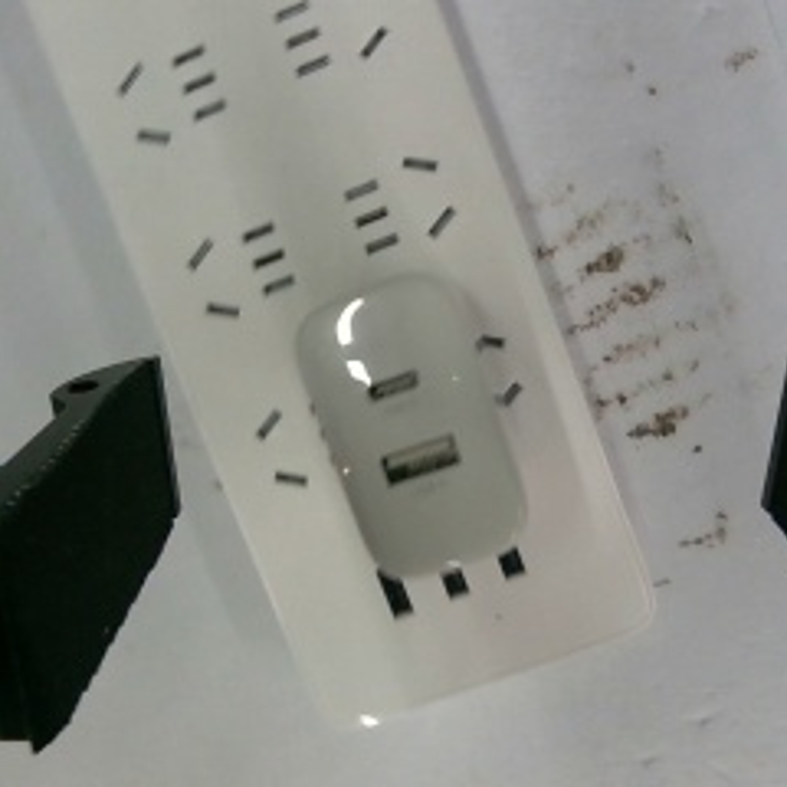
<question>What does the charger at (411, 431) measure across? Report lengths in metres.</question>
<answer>0.039 m</answer>
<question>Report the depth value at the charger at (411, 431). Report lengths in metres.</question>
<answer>0.164 m</answer>
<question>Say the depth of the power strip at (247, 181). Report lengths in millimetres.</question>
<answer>160 mm</answer>
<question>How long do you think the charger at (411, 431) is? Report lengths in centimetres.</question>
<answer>6.7 cm</answer>
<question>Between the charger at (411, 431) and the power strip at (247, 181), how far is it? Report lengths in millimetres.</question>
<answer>67 mm</answer>
